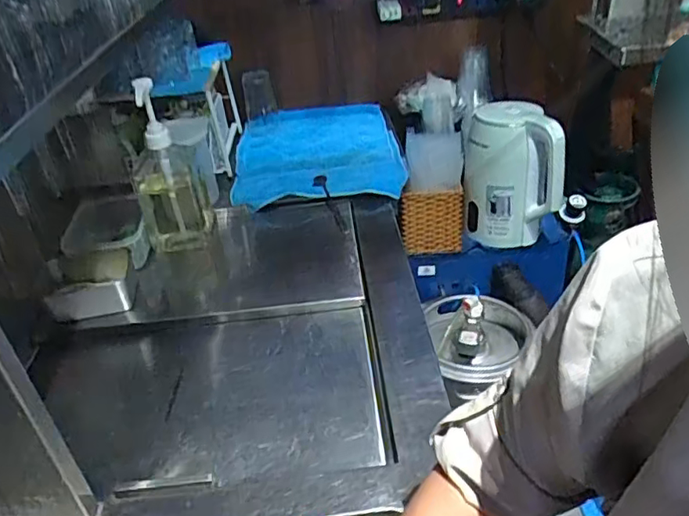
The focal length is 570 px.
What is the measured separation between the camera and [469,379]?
101.0cm

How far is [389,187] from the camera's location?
1.149 meters

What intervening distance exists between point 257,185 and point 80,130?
12.93 inches

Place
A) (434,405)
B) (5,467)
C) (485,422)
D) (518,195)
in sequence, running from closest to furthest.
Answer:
(485,422)
(5,467)
(434,405)
(518,195)

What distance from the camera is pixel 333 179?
113.8 centimetres

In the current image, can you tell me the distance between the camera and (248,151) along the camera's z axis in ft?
4.067

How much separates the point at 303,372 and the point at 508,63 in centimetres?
93.8

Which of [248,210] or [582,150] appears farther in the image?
[582,150]

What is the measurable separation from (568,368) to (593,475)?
60 millimetres

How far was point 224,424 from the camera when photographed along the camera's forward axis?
0.690 metres

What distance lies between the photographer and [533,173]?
1.123 meters

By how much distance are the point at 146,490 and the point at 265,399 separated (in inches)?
6.99

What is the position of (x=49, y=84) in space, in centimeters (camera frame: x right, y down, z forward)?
(-45.9, -27.1, 89.4)

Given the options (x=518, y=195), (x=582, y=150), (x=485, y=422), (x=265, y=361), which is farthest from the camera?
(x=582, y=150)

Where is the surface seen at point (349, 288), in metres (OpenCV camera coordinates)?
(0.008, 0.047, 0.875)

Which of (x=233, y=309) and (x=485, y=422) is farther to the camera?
(x=233, y=309)

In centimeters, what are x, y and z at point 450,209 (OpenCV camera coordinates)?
(21.5, -9.8, 116.2)

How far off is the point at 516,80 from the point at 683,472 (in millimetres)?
1248

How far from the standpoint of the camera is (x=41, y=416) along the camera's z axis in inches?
19.89

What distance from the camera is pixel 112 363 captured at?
824 mm

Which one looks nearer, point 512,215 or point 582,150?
point 512,215

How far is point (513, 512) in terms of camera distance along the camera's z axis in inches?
15.60

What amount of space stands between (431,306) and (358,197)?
0.278m
